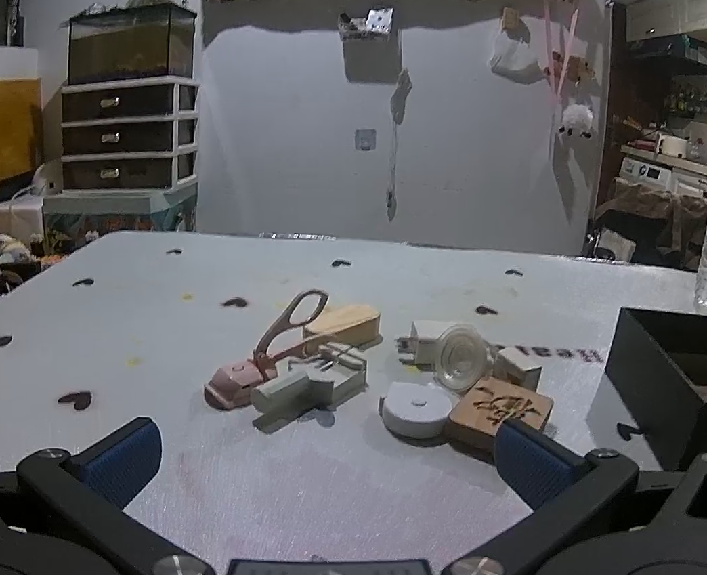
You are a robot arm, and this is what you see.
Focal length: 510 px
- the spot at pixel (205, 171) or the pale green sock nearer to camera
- not in the image
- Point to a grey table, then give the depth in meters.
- (126, 353), 0.435 m
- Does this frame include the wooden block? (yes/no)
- yes
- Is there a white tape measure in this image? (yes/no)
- yes
